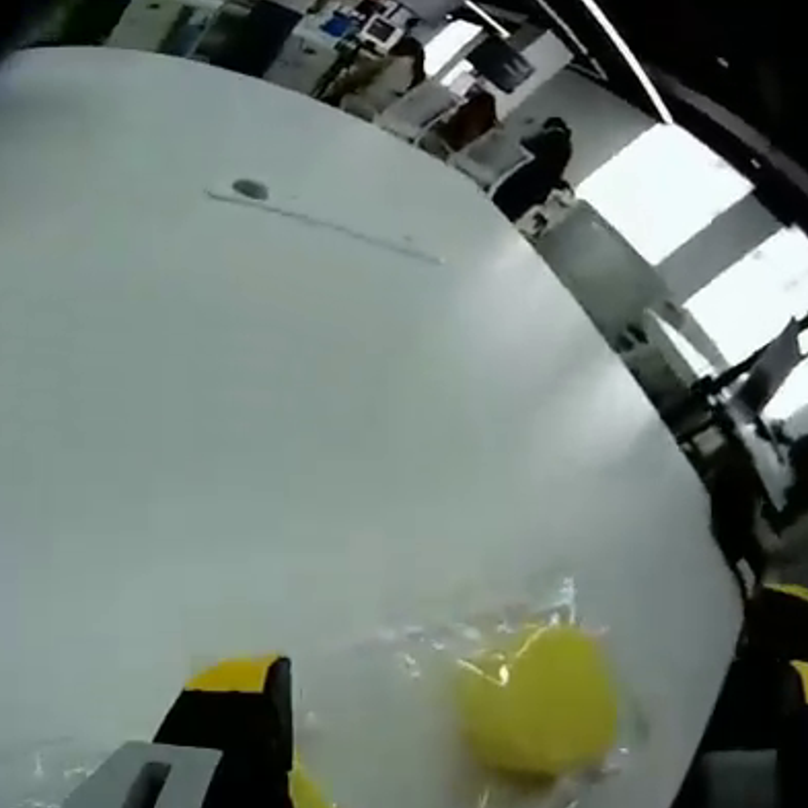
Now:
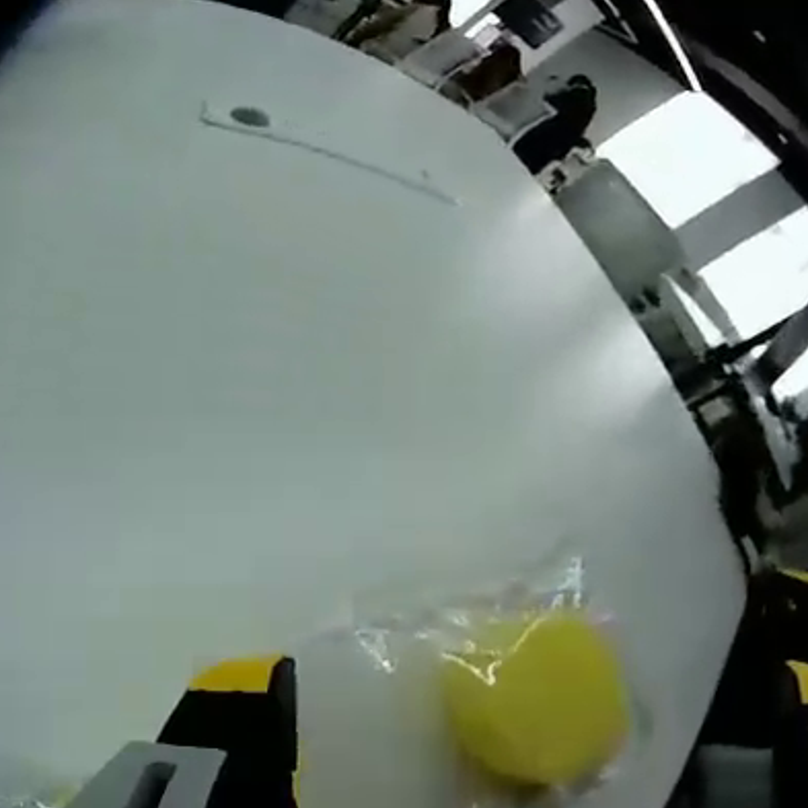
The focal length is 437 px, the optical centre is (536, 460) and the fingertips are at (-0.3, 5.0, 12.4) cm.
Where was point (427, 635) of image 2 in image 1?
[443, 645]
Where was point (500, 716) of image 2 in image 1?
[508, 715]
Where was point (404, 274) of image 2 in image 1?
[399, 333]
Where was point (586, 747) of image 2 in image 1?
[589, 742]
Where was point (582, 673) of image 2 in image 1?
[580, 676]
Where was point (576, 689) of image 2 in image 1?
[575, 690]
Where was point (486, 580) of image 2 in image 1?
[490, 601]
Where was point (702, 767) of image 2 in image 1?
[707, 773]
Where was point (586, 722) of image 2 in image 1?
[588, 721]
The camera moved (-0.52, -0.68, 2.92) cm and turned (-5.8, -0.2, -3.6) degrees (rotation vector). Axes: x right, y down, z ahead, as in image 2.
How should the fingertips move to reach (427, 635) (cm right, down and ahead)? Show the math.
Same point in image 1: (443, 645)
Lens distortion: too large to triangulate
Depth by eye ≈ 16.7 cm
Right of the camera ≈ -4.5 cm
Down from the camera ≈ 7.2 cm
From the fingertips = (right, down, depth) − fingertips = (-4.5, 7.2, 16.7) − (-0.3, 5.0, 12.4) = (-4.2, 2.2, 4.3) cm
Between the fingers? no
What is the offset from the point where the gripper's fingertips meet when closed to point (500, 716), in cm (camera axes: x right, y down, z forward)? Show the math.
Same point in image 1: (508, 715)
Lens distortion: noticeable, but triangulation still works here
Without the rotation = (508, 715) rotated by (5.8, 0.2, 3.6) degrees = (497, 657)
Parallax in y = 657 − 716 = -59 px
Pixels from centre = 657 − 460 = 197 px
Depth = (focal length × move down − pixels from centre × move ahead) / parallax = (437 × (-0.68) − 197 × 2.92) / (-59) = (-297.16 − 575.24) / (-59) = -872.4 / (-59) = 14.8 cm
Right of the camera ≈ -1.4 cm
Down from the camera ≈ 9.9 cm
From the fingertips = (right, down, depth) − fingertips = (-1.4, 9.9, 14.8) − (-0.3, 5.0, 12.4) = (-1.1, 4.9, 2.4) cm
Between the fingers? no
